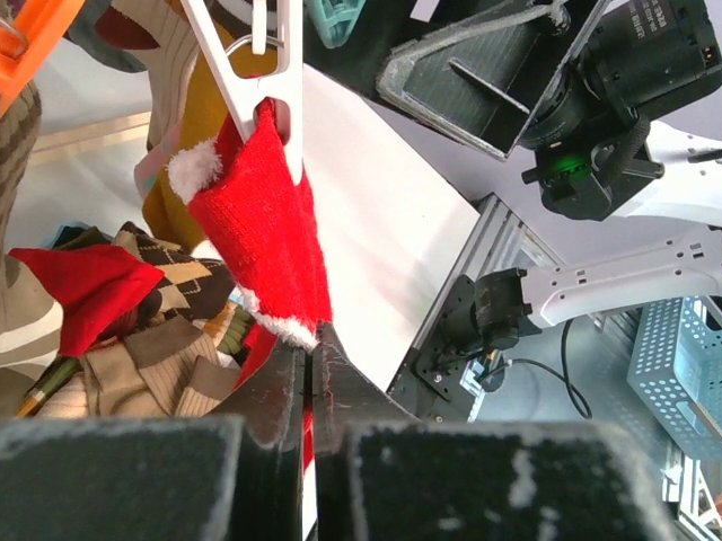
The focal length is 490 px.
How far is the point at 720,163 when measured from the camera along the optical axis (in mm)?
367

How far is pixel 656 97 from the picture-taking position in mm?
295

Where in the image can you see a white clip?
(241, 67)

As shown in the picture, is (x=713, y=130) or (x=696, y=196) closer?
(x=696, y=196)

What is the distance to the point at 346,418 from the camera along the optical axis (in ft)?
0.247

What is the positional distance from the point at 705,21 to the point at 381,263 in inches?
18.80

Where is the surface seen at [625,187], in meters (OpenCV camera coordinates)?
(0.179, -0.057, 0.347)

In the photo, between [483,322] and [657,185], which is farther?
[483,322]

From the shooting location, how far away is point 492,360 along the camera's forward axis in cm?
72.2

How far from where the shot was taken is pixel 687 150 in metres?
0.368

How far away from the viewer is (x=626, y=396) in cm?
89.0

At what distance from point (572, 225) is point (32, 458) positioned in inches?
36.84

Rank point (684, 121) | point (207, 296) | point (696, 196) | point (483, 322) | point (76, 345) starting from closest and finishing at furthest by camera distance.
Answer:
point (76, 345) < point (696, 196) < point (207, 296) < point (483, 322) < point (684, 121)

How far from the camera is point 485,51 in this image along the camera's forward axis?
8.06 inches

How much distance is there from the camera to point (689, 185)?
362mm

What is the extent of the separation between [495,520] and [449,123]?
19.7cm

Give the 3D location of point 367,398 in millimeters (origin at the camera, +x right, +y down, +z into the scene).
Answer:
(1, 23, 87)

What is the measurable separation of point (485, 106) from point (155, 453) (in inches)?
8.60
